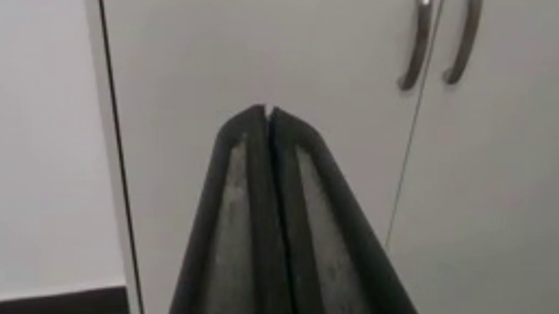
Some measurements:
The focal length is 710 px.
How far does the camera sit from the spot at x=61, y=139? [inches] 35.1 in.
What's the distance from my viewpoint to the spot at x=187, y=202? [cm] 60.1 cm.
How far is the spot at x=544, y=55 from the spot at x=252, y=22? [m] 0.256 m.
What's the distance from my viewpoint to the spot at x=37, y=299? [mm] 1071 mm.
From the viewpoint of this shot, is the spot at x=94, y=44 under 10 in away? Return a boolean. False
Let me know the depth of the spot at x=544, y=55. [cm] 60.4 cm.
